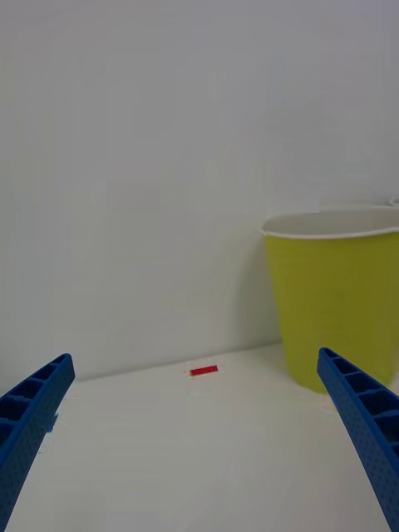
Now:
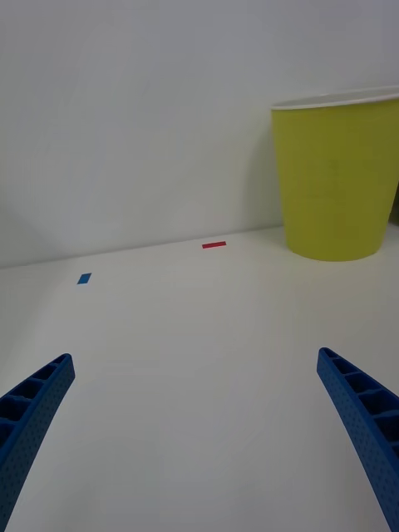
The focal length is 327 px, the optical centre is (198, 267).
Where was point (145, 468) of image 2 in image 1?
out of view
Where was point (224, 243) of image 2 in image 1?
[216, 367]
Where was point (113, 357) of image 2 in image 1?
out of view
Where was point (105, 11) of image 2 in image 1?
[84, 138]
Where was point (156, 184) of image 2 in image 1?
[137, 304]
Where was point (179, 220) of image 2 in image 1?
[163, 342]
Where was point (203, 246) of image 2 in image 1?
[192, 372]
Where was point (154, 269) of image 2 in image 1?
[134, 409]
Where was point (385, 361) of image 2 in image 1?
out of view
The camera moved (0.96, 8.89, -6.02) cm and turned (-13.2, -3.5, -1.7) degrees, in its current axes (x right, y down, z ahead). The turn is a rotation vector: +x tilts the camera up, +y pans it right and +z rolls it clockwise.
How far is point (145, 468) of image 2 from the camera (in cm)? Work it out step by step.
Same point in image 1: out of view, so can't triangulate
Depth by eye ≈ 26.2 cm
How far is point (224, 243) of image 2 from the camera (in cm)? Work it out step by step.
Same point in image 1: (216, 367)
Lens distortion: small
Corrected for the turn = (216, 367) rotated by (13.2, 3.5, 1.7) degrees = (233, 290)
Parallax in y = 290 - 243 = 47 px
Pixels from centre = 290 - 267 = 23 px
Depth = (focal length * move down - pixels from centre * move ahead) / parallax = (327 * 8.89 - 23 * (-6.02)) / 47 = (2907.03 - (-138.46)) / 47 = 3045.49 / 47 = 64.8 cm
